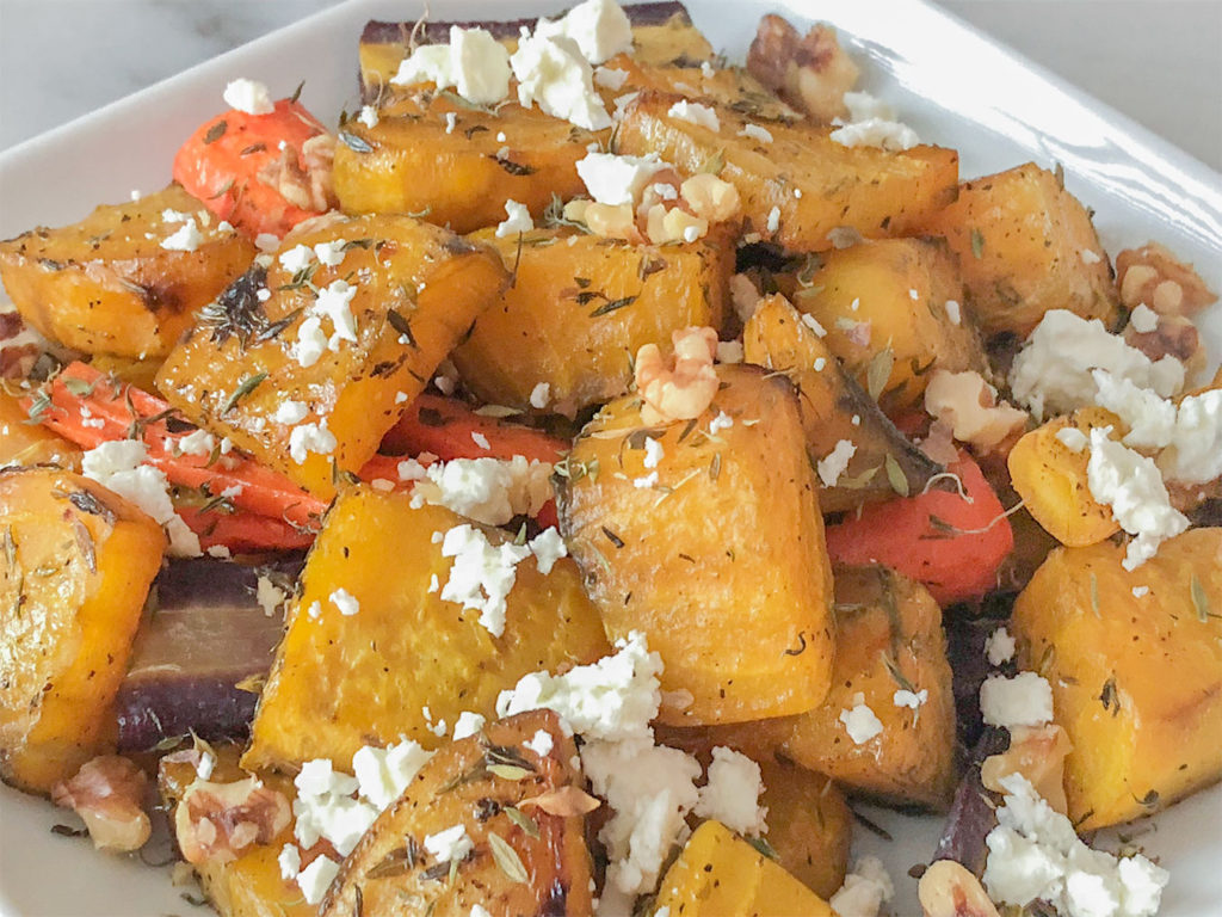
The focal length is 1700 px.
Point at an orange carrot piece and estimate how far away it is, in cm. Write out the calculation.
Position in the image: (146, 417)
Opposite edges: (48, 388), (319, 517)
Apparent size = √((319 − 48)² + (517 − 388)²) = 300 px
True size ≈ 3.6 cm
Distance = focal length × true size ÷ apparent size = 1700 × 3.6 ÷ 300 = 20.4 cm
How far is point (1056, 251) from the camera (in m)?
0.220
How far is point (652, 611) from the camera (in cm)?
18.2
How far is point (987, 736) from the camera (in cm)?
19.4
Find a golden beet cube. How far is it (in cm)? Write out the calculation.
Position in the image: (709, 549)
Opposite edges: (635, 398), (765, 715)
Apparent size = √((765 − 635)² + (715 − 398)²) = 343 px
True size ≈ 3.7 cm
Distance = focal length × true size ÷ apparent size = 1700 × 3.7 ÷ 343 = 18.3 cm
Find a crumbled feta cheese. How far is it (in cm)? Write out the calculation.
Position in the image: (1075, 361)
Opposite edges: (1011, 367), (1183, 365)
Apparent size = √((1183 − 1011)² + (367 − 365)²) = 172 px
True size ≈ 2.2 cm
Distance = focal length × true size ÷ apparent size = 1700 × 2.2 ÷ 172 = 21.7 cm
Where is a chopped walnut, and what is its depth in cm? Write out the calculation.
Position in the image: (803, 67)
Opposite edges: (757, 32), (847, 109)
Apparent size = √((847 − 757)² + (109 − 32)²) = 118 px
True size ≈ 1.8 cm
Distance = focal length × true size ÷ apparent size = 1700 × 1.8 ÷ 118 = 25.9 cm
